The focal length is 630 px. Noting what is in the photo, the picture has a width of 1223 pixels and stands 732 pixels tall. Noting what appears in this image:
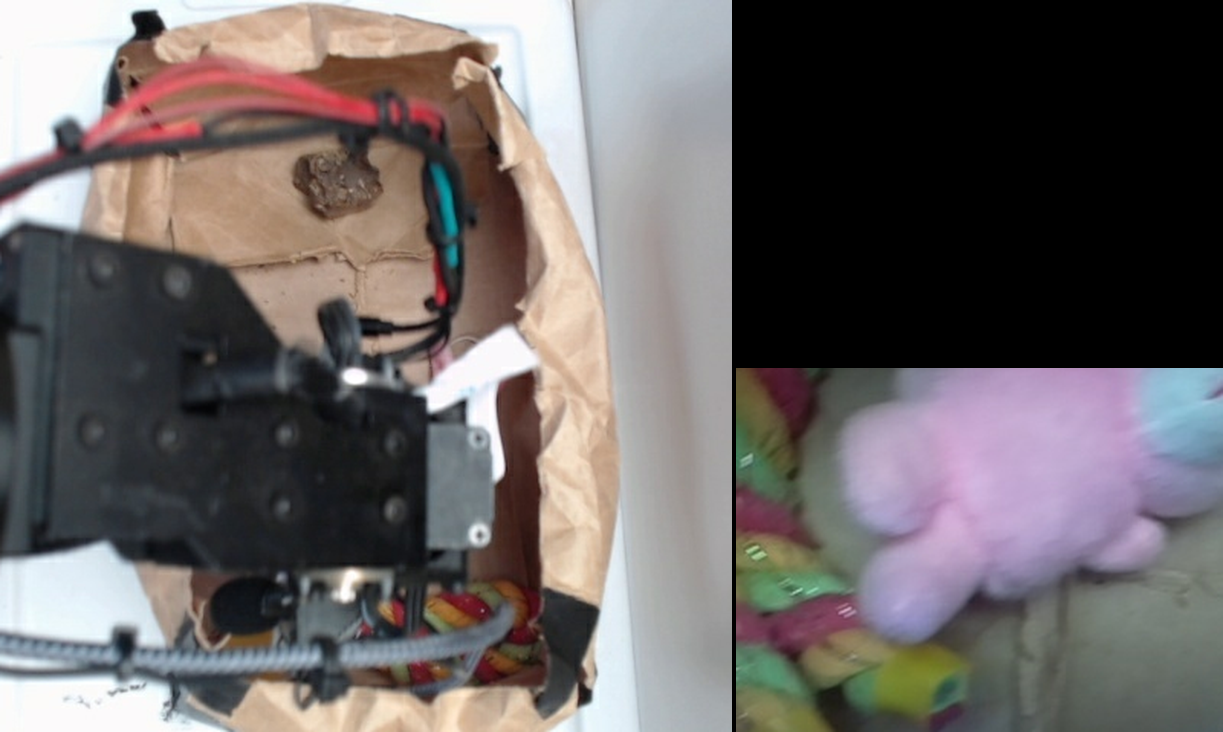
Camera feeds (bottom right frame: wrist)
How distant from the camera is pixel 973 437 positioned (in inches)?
3.84

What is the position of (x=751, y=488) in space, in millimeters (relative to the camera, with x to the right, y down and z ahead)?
(-43, -12, 116)

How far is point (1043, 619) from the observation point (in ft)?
0.413

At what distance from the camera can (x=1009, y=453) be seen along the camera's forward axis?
9.8cm

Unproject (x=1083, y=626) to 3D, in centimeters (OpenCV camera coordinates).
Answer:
(2.1, 1.6, 12.8)

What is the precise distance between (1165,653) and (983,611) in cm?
3.8

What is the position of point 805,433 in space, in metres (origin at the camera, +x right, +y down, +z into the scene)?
(-0.035, -0.024, 0.125)

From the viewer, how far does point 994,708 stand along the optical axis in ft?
0.414

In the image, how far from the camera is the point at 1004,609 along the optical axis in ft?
0.417

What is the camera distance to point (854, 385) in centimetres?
12.6

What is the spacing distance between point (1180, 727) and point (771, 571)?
86 mm

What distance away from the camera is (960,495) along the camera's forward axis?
9.8 cm

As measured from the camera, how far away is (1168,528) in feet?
0.411

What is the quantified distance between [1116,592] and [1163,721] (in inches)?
1.10

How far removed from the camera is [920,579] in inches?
3.69
